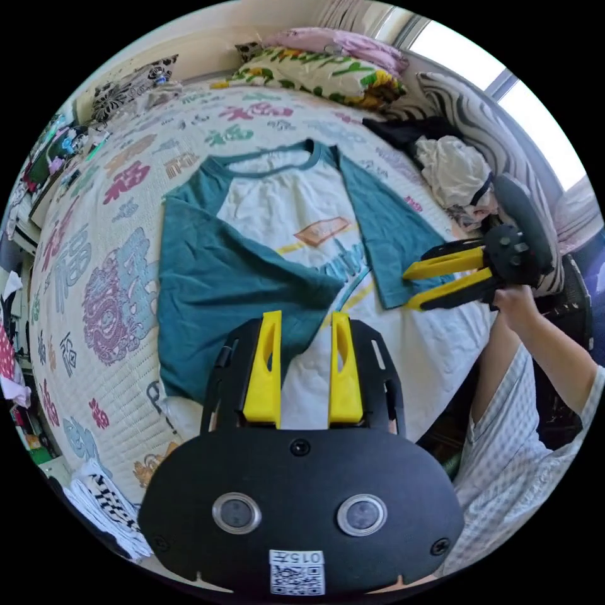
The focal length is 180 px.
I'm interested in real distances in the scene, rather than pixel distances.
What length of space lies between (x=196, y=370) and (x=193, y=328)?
0.04 metres

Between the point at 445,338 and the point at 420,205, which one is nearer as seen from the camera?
the point at 445,338

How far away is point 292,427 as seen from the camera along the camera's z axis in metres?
0.16

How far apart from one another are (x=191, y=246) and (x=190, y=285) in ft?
0.17

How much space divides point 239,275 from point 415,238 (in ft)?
0.92

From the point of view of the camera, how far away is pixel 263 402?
65 millimetres

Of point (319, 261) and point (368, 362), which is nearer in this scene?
point (368, 362)

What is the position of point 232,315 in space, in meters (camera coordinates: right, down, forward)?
(-0.073, 0.007, 0.172)

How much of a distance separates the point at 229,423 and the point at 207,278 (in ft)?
0.52

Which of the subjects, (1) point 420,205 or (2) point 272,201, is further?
(1) point 420,205

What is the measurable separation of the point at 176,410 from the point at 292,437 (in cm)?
17.7

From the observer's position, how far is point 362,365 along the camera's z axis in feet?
0.26

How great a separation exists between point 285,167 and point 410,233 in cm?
23.3

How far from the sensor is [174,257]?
0.560 feet

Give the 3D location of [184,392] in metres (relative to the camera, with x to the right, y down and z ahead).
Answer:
(-0.123, 0.087, 0.146)

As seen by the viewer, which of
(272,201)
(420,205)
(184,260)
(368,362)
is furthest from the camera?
(420,205)

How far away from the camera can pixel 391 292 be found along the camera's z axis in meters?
0.21

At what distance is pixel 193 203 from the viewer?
19.2 cm

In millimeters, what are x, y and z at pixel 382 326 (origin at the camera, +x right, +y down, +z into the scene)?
(95, 21, 201)

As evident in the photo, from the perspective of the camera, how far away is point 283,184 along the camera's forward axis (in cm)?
22.1

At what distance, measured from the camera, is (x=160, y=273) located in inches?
6.46

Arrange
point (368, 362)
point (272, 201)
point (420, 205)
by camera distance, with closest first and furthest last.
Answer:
point (368, 362), point (272, 201), point (420, 205)

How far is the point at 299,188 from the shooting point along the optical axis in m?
0.23
